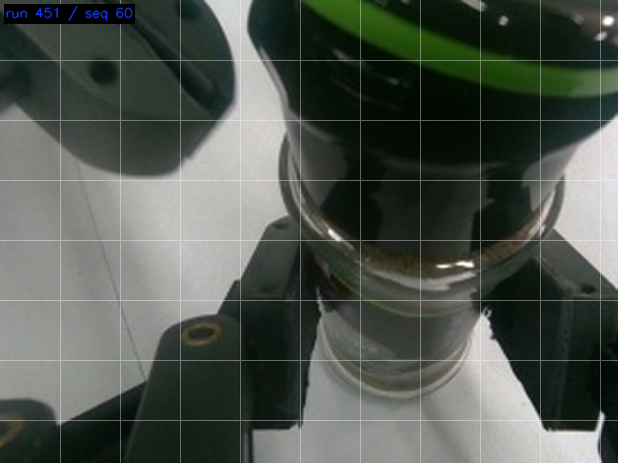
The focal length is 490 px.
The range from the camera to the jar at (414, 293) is 64 mm.
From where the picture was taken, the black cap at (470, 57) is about 38 mm away.
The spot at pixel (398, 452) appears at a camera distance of 121 mm.
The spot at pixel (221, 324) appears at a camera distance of 68 mm.
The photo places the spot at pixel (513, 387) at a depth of 126 mm.
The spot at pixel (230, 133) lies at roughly 181 mm from the camera.
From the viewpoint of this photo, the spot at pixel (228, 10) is 218 mm away.
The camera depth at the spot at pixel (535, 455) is 117 mm.
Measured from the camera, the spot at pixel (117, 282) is 155 mm away.
